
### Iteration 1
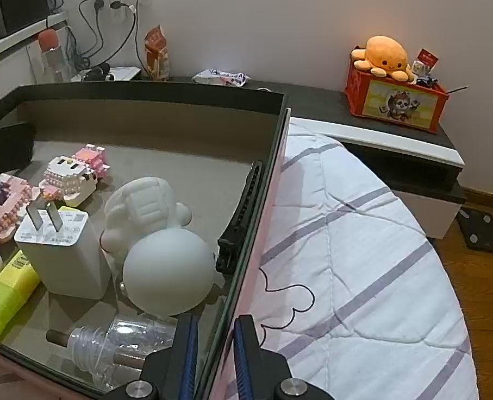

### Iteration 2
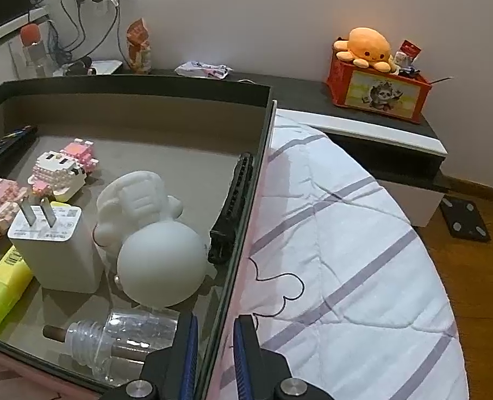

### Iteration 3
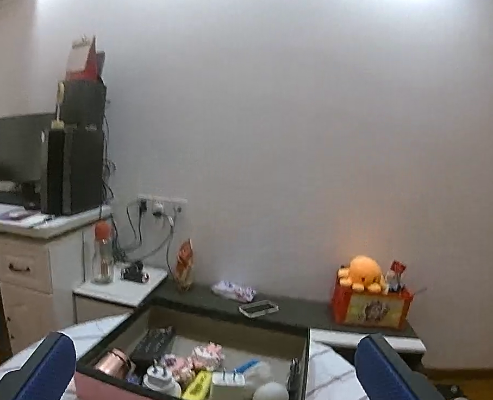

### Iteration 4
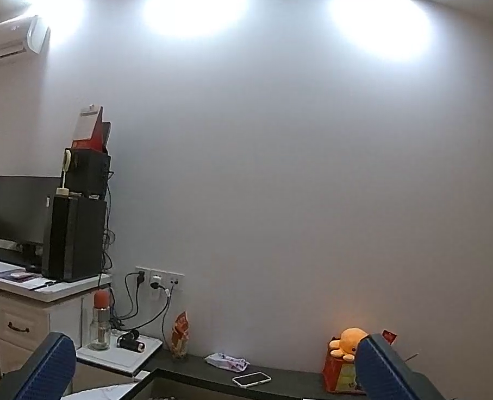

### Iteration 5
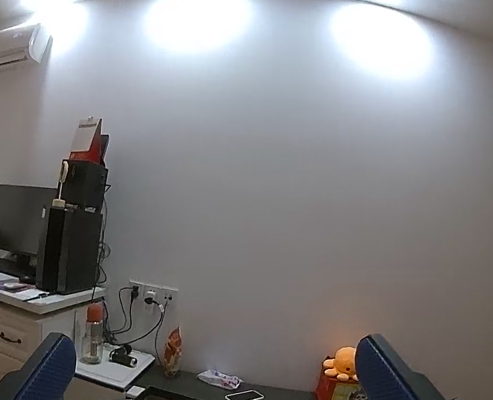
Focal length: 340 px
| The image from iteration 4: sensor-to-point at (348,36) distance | 159.1cm |
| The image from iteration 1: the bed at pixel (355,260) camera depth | 20.1cm |
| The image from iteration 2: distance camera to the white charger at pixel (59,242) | 13.7cm |
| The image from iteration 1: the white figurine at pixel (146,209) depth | 15.5cm |
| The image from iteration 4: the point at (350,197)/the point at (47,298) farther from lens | the point at (350,197) |
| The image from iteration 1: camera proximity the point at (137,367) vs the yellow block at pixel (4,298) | the point at (137,367) |
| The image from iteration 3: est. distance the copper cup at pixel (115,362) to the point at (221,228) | 115.4cm |
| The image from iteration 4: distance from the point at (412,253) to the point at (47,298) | 158.8cm |
